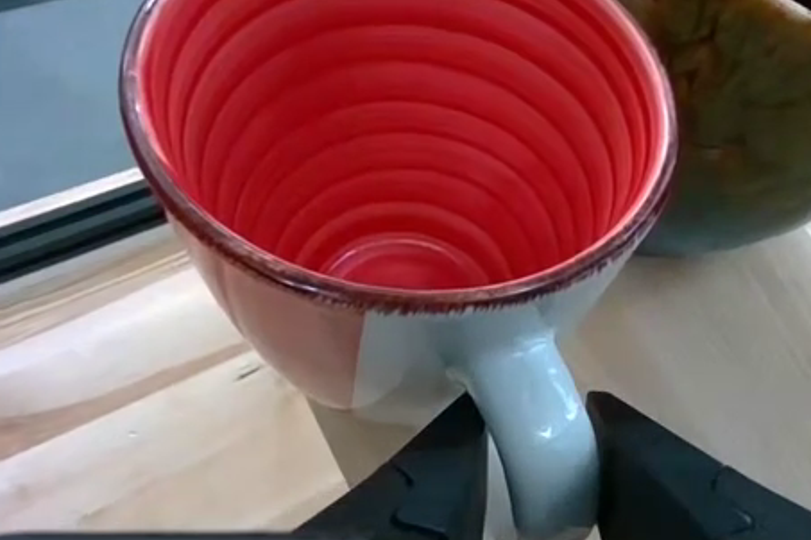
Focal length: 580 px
Question: Suppose one were moved onto the camera's line of sight to the other, both keeping their distances. Which of the white handle or the red mug would be blocked?
Answer: The red mug.

Question: With view-space z negative in front of the camera, would the red mug or the white handle have a z of smaller magnitude? Answer the white handle or the red mug.
Answer: The white handle.

